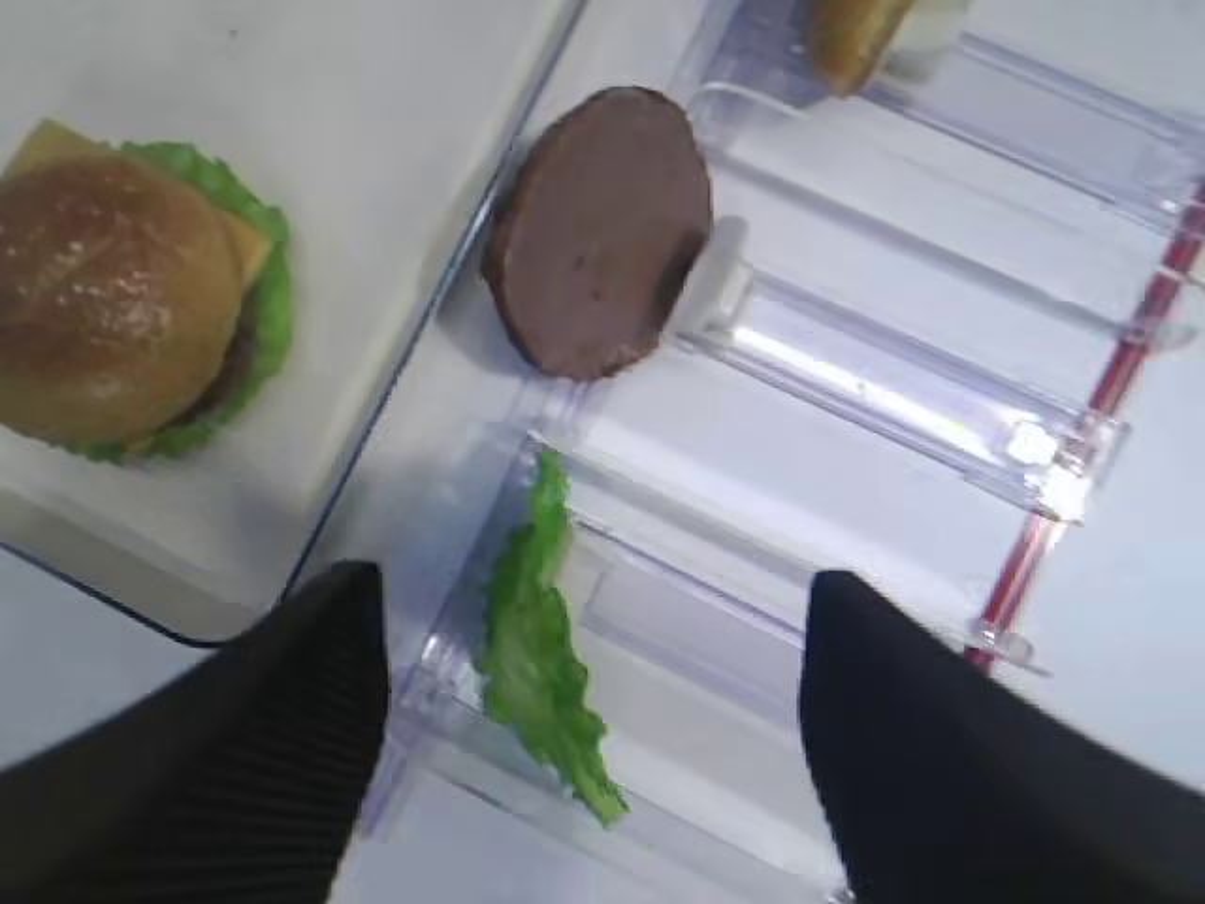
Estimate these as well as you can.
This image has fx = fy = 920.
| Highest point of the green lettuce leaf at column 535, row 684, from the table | 9.2 centimeters |
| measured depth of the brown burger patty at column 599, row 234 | 27.2 centimeters |
